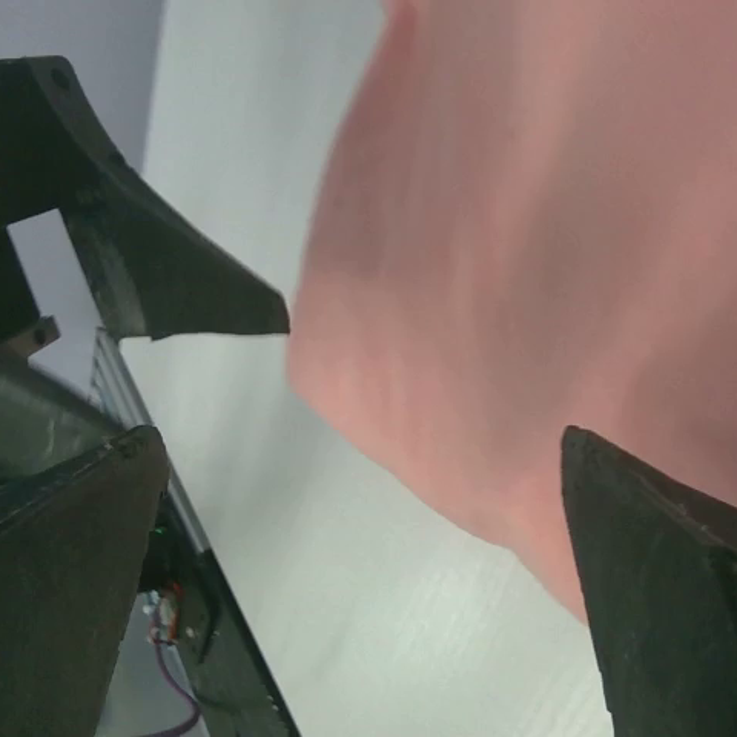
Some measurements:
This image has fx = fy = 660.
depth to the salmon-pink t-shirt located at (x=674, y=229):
7 inches
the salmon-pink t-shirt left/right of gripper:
Right
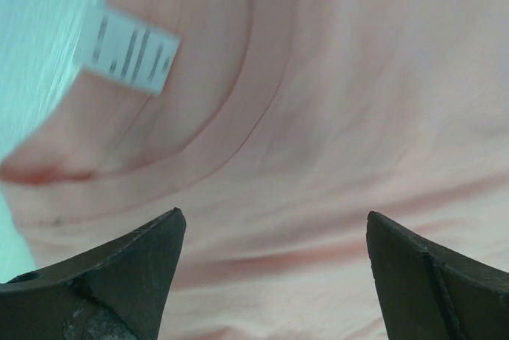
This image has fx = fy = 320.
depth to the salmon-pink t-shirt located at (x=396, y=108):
7 inches
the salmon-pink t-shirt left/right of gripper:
Right
